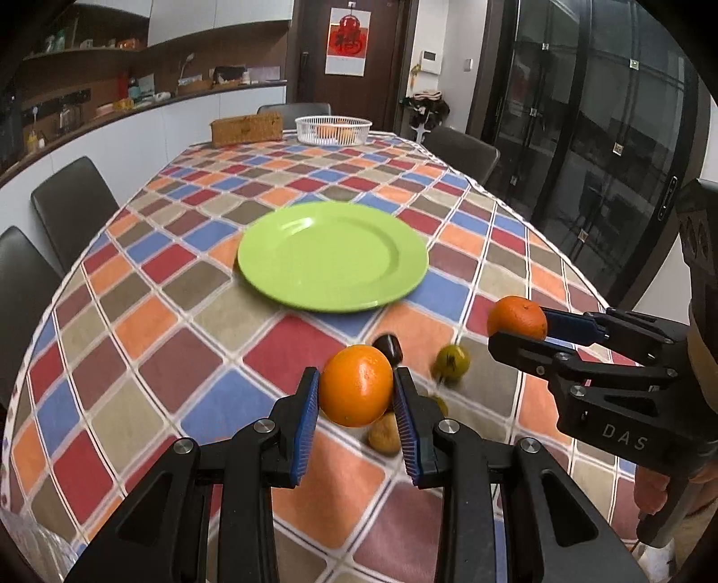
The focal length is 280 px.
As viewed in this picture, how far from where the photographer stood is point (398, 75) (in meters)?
1.733

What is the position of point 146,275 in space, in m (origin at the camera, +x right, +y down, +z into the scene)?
(-0.268, -0.038, 0.277)

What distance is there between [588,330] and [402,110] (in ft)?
8.038

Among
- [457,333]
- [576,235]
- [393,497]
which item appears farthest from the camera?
[576,235]

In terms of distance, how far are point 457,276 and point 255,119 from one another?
0.855m

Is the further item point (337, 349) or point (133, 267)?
point (133, 267)

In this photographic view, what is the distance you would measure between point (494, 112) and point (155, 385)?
7.151 feet

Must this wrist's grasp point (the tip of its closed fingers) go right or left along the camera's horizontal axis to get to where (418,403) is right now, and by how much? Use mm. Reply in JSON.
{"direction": "right", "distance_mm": 22}

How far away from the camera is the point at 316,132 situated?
0.719 metres

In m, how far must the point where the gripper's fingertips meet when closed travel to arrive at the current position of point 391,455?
0.084

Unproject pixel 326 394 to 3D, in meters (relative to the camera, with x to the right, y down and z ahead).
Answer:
(-0.012, 0.036, 0.106)

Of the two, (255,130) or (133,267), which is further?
(255,130)

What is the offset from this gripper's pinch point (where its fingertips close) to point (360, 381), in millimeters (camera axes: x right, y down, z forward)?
(2, -5, -25)

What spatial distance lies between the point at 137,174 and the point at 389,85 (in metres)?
2.096

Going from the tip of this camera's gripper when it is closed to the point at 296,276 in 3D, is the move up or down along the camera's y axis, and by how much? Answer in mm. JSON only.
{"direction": "up", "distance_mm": 65}

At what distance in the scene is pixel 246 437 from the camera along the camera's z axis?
0.226ft

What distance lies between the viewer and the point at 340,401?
103mm

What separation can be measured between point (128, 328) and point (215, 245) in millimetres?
160

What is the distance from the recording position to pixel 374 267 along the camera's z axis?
1.020 ft

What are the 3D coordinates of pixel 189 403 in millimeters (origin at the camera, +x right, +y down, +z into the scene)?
(-131, 78, 178)

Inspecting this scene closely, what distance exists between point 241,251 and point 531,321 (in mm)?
283

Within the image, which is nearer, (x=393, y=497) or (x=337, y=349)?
(x=393, y=497)

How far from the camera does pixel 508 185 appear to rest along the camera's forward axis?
152.4 cm

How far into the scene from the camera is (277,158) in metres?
0.628

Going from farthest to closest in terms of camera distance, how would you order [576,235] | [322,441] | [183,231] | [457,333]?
[576,235]
[183,231]
[457,333]
[322,441]

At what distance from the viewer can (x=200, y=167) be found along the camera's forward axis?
1.944 feet

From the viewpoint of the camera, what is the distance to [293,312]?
25.7 cm
